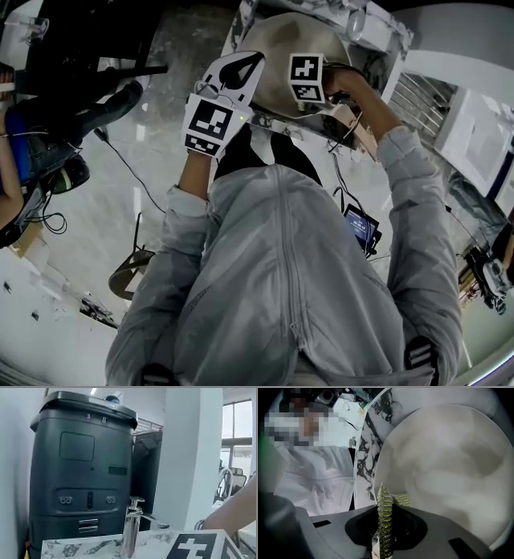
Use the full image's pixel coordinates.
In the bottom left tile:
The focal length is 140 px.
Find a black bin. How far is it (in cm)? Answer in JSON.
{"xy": [82, 464], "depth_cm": 64.1}
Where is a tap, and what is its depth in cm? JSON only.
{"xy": [132, 529], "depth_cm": 36.2}
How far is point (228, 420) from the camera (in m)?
4.161
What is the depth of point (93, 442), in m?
0.652
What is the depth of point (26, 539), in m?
0.932
